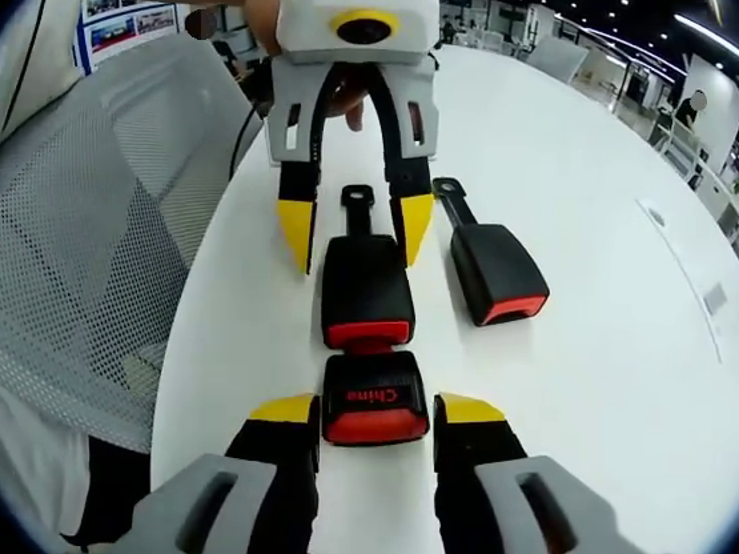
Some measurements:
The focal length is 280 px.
**Question:** Estimate the distance from the camera to the surface at <309, 297>. In meters, please. Round it.
**Answer:** Looking through the camera, the surface at <309, 297> is about 0.19 meters away.

**Question:** Which lies at the greater depth: the surface at <545, 401> or the surface at <567, 121>?
**Answer:** Of the surface at <545, 401> and the surface at <567, 121>, the more distant from the viewpoint is the surface at <567, 121>.

**Question:** What's the range from the camera to the surface at <421, 213> in meters? Round it.
**Answer:** The camera's distance to the surface at <421, 213> comes out to 0.17 meters.

